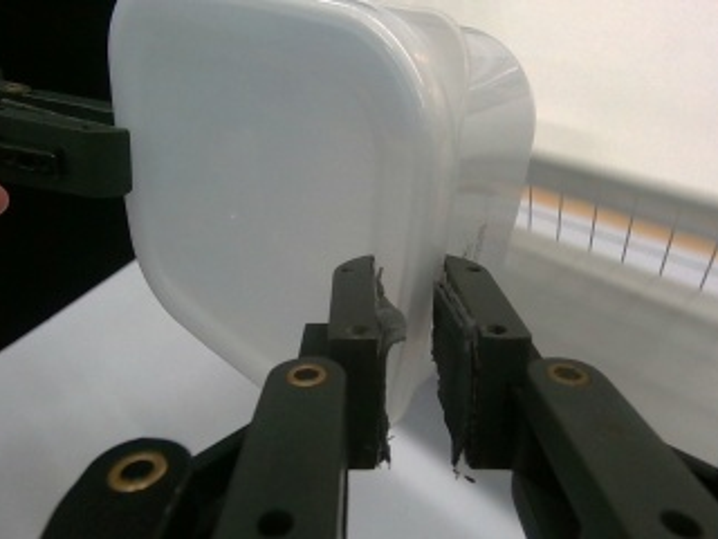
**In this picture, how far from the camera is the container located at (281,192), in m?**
approx. 0.135 m

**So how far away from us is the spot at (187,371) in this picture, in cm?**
approx. 39.3 cm

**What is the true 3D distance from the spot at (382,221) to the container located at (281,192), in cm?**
approx. 4.2 cm

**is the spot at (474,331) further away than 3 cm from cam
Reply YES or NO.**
YES

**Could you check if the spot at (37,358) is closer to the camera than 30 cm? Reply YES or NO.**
NO

